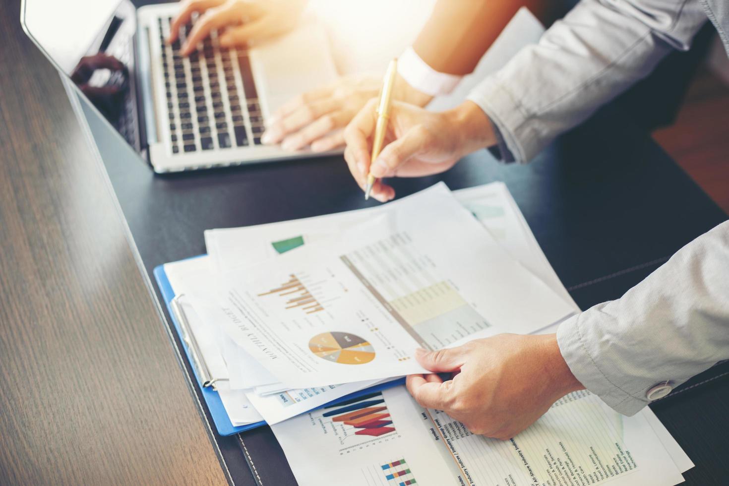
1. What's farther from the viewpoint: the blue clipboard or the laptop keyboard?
the laptop keyboard
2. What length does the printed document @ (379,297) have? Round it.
28 cm
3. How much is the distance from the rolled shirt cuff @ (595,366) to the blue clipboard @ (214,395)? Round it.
30 cm
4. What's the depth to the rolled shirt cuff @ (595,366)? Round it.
70 cm
